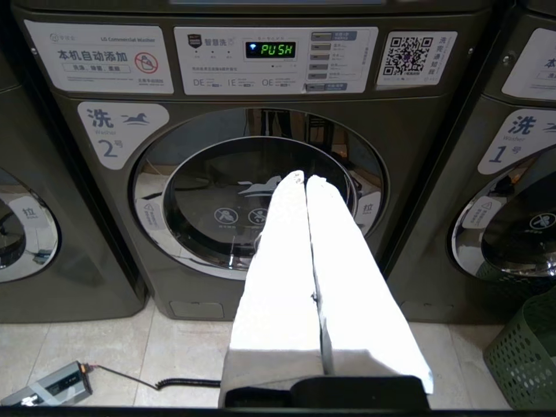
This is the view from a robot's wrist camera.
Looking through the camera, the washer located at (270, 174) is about 29.9 inches away.
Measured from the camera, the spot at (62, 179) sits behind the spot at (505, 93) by 5.9 inches.
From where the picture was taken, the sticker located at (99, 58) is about 21.2 inches away.
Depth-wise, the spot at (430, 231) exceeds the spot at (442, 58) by 13.1 inches.
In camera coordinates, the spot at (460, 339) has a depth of 49.4 inches.
